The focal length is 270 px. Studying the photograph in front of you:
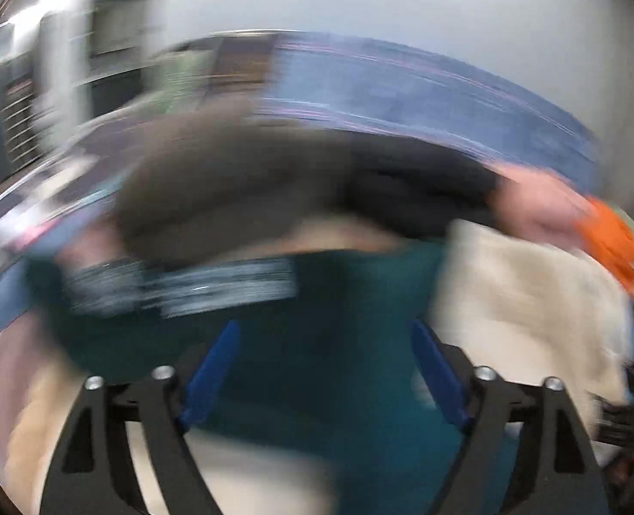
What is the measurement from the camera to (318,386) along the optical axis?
0.149 metres

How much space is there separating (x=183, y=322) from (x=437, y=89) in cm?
106.8

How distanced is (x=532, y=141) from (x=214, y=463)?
1.285m

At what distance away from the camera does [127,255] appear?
0.218 m

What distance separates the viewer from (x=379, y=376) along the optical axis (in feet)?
0.485

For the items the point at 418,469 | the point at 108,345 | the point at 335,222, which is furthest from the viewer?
the point at 335,222

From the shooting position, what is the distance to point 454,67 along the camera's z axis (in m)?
0.755

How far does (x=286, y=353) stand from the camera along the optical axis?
170 millimetres

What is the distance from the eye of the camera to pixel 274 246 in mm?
276

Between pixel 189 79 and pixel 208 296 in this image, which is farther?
pixel 189 79

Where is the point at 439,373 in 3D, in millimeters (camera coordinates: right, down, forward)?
(43, 42, 81)

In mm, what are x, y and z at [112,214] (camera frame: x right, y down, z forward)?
(-195, -39, 196)

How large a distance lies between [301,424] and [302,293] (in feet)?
0.331

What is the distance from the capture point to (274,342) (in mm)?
177

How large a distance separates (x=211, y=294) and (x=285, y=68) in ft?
3.236

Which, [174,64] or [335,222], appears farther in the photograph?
[174,64]

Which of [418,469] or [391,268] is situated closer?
[418,469]

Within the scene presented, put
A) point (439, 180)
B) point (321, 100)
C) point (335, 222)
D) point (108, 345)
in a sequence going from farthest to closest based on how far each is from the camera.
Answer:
1. point (321, 100)
2. point (335, 222)
3. point (439, 180)
4. point (108, 345)

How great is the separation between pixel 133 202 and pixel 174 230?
5.3cm

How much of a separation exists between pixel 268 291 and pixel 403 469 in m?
0.162

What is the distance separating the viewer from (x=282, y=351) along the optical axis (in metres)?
0.171

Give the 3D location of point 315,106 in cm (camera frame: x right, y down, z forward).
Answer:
(-0.9, -52.5, 82.1)

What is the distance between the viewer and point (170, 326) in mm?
180
